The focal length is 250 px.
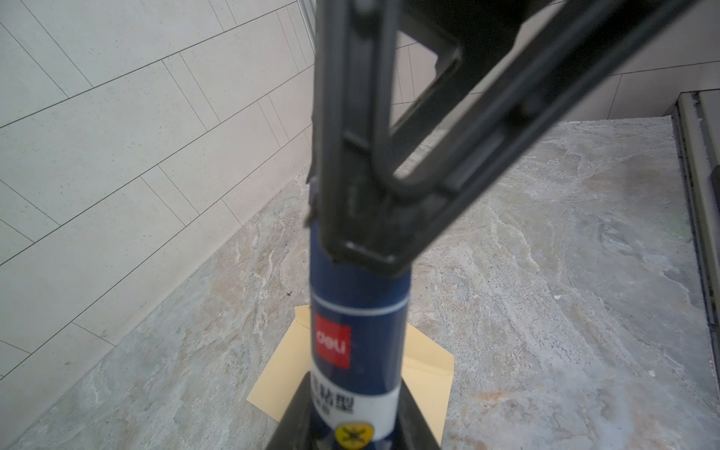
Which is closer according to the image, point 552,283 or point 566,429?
point 566,429

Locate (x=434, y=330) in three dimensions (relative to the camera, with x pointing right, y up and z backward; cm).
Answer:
(10.1, -10.0, -29.4)

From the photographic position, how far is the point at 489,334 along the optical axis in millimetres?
271

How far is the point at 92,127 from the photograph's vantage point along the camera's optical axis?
42.2cm

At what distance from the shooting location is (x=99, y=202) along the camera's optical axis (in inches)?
17.50

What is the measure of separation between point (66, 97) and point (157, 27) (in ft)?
0.63

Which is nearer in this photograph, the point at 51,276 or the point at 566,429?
the point at 566,429

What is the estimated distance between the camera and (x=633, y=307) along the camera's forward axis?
0.25m

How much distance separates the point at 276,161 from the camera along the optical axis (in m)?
0.69

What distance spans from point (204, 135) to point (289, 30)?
0.35 m

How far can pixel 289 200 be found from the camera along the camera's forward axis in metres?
0.63

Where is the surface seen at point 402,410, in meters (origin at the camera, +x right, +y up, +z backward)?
(0.016, -0.046, -0.072)

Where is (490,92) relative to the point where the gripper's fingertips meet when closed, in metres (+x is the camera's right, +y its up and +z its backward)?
(0.023, 0.072, 0.056)

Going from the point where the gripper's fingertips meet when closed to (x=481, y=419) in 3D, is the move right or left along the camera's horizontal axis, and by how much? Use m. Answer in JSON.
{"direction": "right", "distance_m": 0.122}

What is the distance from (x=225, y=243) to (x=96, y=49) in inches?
14.58

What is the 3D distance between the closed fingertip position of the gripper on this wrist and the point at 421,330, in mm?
229

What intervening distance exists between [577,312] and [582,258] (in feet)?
0.23

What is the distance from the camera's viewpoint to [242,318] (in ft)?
1.34

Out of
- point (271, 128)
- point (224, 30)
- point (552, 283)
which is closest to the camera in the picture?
point (552, 283)

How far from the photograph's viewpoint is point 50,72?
37.9 centimetres

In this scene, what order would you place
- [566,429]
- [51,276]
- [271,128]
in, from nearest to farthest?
[566,429]
[51,276]
[271,128]

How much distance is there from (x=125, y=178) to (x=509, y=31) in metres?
0.60

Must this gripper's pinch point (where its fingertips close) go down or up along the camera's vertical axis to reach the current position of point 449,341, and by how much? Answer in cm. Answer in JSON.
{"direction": "down", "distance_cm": 5.6}

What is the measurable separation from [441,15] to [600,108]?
0.64 meters

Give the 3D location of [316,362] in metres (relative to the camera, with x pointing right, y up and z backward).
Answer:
(-0.008, -0.028, -0.062)

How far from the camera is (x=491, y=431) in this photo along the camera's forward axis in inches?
8.61
